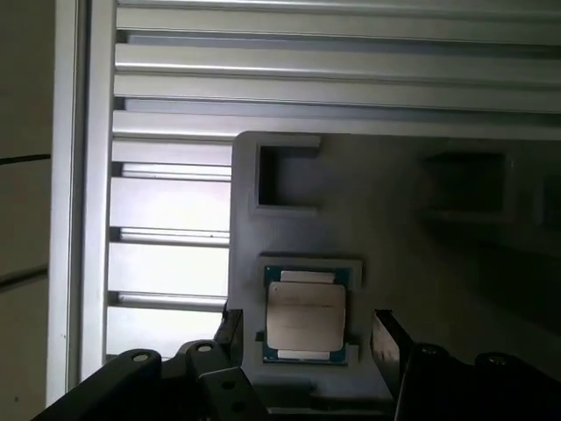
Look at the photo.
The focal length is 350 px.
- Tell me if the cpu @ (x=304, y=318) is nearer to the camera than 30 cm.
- yes
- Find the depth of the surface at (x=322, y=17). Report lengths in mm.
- It's about 204 mm away.
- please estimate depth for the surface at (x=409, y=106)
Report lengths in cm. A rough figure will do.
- Maybe 20 cm.
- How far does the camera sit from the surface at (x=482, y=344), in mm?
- About 202 mm.
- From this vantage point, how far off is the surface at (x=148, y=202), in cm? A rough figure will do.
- The surface at (x=148, y=202) sits about 21 cm away.
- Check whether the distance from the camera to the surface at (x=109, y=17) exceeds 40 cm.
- no
